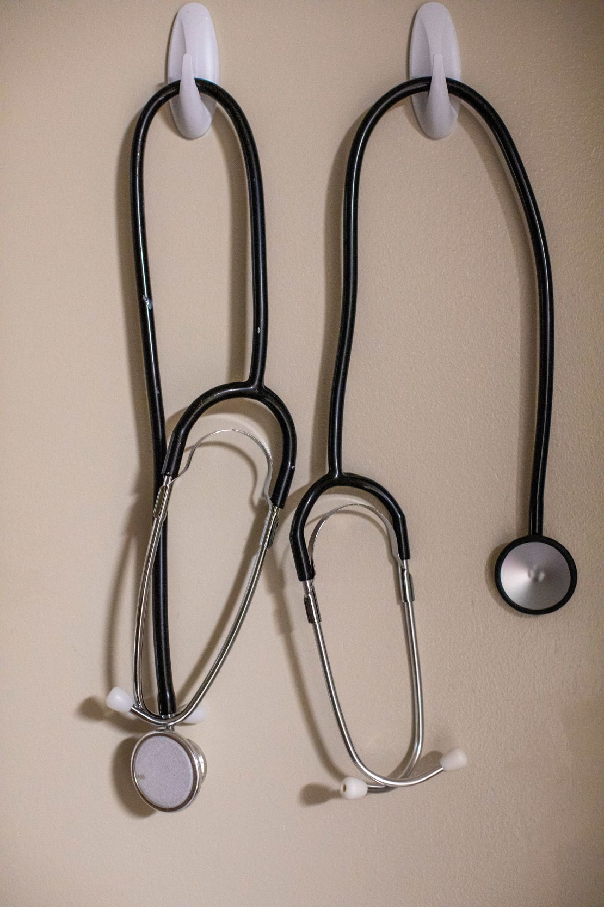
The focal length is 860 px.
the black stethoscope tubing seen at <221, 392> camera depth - 46.6 centimetres.
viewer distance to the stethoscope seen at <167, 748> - 48.6 centimetres.
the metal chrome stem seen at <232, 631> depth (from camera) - 47.4 centimetres.
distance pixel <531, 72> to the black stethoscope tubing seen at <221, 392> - 24.4 centimetres.
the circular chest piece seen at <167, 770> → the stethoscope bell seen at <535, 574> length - 23.2 centimetres.
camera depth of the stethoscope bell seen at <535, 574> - 46.8 centimetres.
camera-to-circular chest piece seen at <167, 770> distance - 48.6 centimetres.
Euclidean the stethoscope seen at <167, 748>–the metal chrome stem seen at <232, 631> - 7.9 centimetres.
